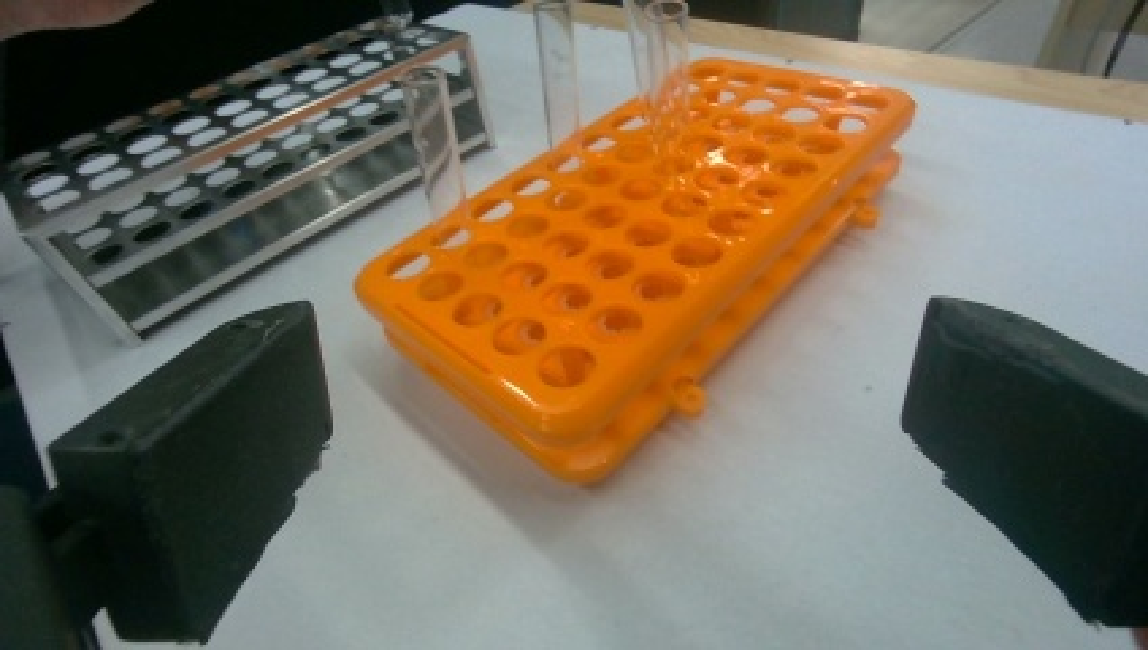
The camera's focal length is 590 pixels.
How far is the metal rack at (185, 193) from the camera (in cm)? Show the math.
Physical span: about 24.0 cm
Edge pixels: (47, 261), (481, 91)
Span in the image = sqrt((481 - 47)^2 + (261 - 91)^2) = 466 px
Depth = focal length * physical span / span in the image = 590 * 24.0 / 466 = 30.4 cm
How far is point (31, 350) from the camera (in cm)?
30.9
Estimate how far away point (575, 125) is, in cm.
26.5
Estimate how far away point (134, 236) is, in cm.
29.3
